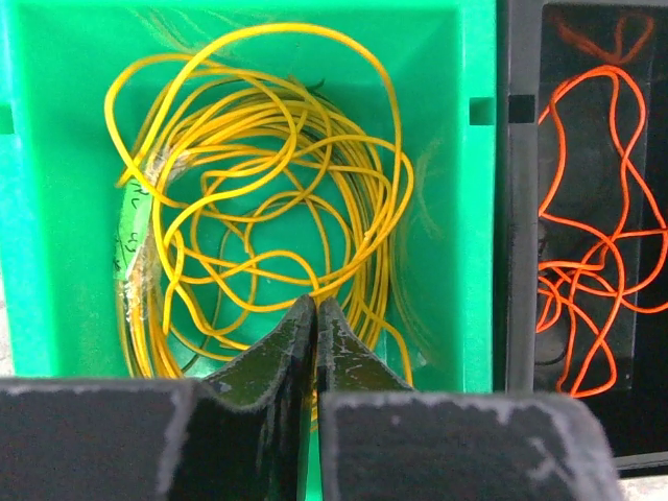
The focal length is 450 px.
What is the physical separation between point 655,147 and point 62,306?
0.230m

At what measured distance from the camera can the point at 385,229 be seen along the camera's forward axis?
0.519 ft

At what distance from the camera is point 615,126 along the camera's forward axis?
7.65 inches

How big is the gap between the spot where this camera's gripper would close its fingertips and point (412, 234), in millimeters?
40

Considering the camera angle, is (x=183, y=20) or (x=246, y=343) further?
(x=246, y=343)

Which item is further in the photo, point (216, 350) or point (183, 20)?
point (216, 350)

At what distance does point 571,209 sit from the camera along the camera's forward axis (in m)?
0.198

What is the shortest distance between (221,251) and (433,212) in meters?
0.090

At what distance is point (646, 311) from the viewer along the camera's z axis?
194 millimetres

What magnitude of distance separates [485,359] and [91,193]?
117mm

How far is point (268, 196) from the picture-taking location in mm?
180

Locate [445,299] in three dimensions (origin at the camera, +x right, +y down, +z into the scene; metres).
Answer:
(0.032, 0.014, 0.127)

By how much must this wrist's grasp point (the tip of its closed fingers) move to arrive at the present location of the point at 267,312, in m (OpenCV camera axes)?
(-0.022, 0.007, 0.035)

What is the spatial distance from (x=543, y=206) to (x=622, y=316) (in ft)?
0.224

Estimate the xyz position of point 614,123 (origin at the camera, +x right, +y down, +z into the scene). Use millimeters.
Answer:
(121, -55, 193)

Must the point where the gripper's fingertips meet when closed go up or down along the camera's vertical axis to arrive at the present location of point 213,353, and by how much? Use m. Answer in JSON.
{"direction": "down", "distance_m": 0.023}

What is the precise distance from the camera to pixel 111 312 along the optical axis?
0.134 metres

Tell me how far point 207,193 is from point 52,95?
6.7 cm

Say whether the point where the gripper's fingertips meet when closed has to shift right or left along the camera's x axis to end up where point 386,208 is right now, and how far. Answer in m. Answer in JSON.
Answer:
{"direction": "right", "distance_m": 0.024}

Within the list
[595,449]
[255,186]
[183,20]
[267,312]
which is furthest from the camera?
[267,312]

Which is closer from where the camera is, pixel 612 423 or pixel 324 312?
pixel 324 312

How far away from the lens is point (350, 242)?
185 millimetres

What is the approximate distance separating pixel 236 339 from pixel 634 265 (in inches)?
7.12

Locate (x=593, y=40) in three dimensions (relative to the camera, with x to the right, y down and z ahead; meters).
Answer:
(0.088, -0.071, 0.151)

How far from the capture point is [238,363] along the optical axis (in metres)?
0.091

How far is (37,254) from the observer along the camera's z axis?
103mm

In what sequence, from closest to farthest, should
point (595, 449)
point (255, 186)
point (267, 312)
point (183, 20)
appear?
1. point (595, 449)
2. point (183, 20)
3. point (255, 186)
4. point (267, 312)
